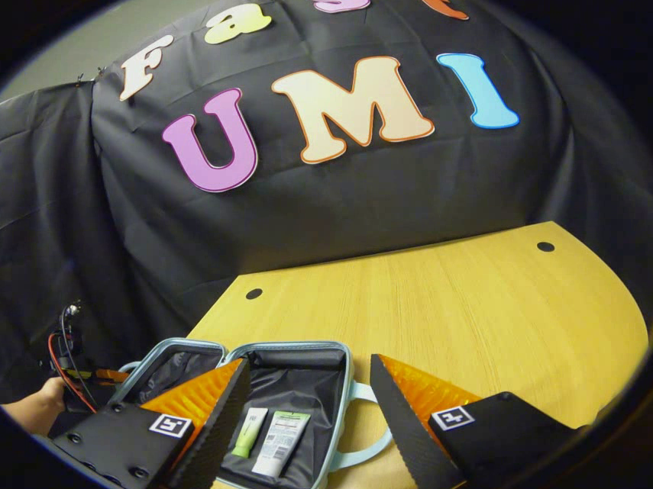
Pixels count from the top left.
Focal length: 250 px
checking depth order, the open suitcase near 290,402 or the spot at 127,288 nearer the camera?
open suitcase near 290,402

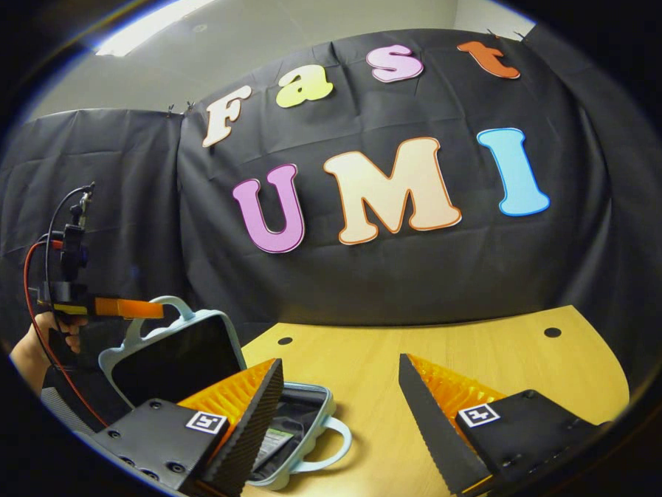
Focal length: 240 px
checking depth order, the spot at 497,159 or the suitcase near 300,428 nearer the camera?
suitcase near 300,428

